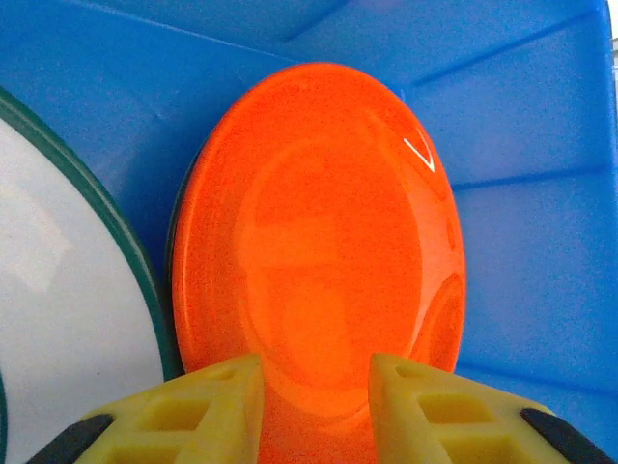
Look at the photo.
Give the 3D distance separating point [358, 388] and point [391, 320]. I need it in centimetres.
Roughly 3.3 cm.

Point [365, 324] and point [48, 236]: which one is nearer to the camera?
Point [48, 236], by the look of it.

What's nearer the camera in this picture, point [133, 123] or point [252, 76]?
Point [133, 123] is closer.

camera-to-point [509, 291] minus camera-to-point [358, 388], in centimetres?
I'd say 2.8 cm.

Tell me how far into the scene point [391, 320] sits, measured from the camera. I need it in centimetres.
That's 16.7 cm.

